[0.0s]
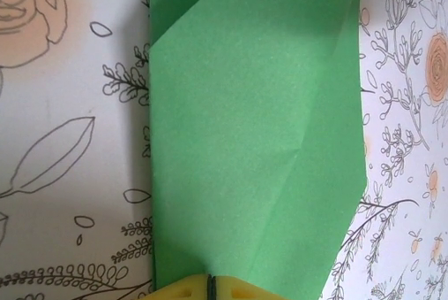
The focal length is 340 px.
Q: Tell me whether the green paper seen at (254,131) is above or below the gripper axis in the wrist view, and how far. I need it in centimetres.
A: Nudge it 4.2 centimetres up.
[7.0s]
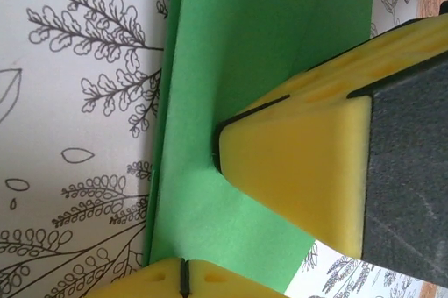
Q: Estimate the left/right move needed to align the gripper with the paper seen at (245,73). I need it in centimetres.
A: 1.7 centimetres to the right.
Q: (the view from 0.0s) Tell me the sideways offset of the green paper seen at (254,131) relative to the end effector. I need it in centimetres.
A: Best guess: 1.1 centimetres to the right.
